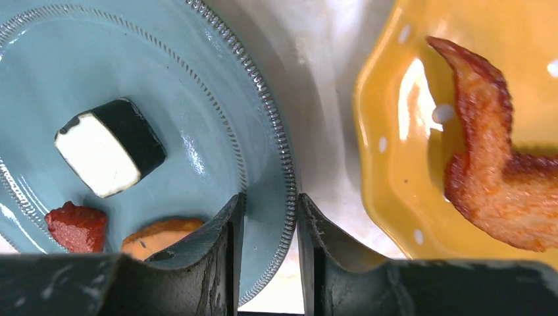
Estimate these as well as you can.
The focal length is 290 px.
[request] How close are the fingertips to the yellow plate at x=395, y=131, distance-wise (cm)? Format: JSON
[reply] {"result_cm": 6.9}
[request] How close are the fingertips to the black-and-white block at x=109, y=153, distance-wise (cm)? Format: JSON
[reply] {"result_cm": 8.1}
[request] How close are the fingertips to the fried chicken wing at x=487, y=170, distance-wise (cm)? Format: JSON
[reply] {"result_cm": 9.4}
